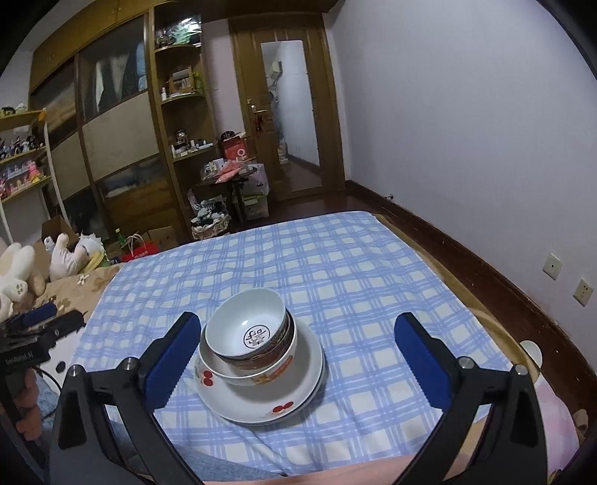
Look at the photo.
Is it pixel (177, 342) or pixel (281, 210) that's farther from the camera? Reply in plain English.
Looks like pixel (281, 210).
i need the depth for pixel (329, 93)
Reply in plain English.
Roughly 177.5 cm from the viewpoint.
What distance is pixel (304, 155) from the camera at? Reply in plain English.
210.7 cm, roughly.
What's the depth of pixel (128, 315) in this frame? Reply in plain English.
Close to 41.6 cm.
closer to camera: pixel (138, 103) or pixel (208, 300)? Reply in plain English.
Pixel (208, 300), it seems.
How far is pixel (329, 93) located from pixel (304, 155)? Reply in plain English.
I'd say 67.5 cm.
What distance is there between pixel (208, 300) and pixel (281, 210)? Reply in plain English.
Roughly 160.7 cm in a straight line.
